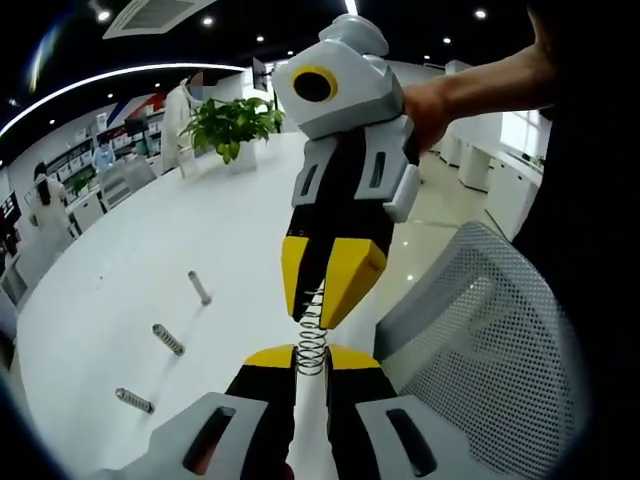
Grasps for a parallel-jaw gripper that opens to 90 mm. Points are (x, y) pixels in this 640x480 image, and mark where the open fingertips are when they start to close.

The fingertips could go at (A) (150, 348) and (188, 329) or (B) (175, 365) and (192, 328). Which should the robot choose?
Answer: A

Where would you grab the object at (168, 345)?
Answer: [[152, 348], [187, 333]]

